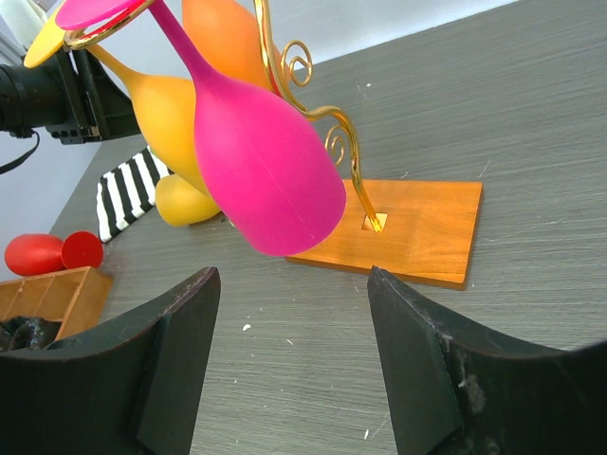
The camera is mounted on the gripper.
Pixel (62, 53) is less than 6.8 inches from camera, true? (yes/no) No
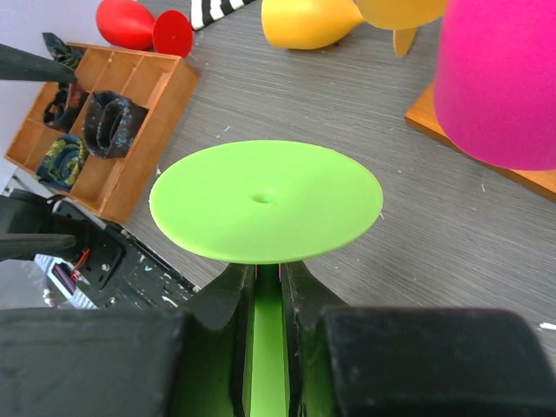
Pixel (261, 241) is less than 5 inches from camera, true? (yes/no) Yes
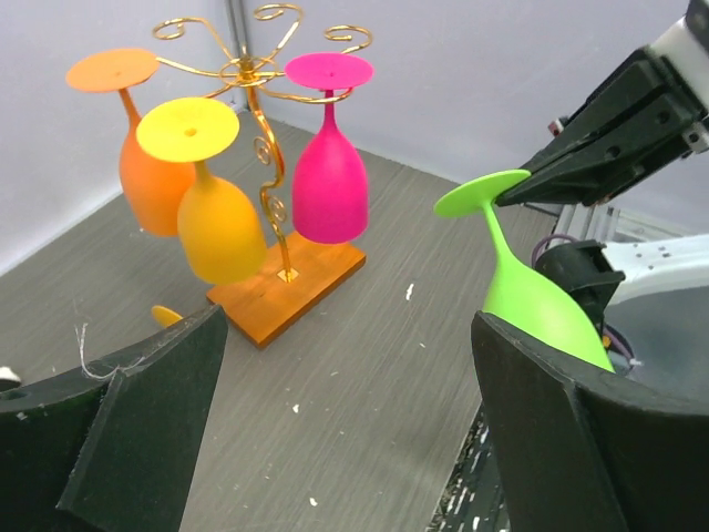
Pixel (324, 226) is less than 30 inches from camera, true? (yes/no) Yes
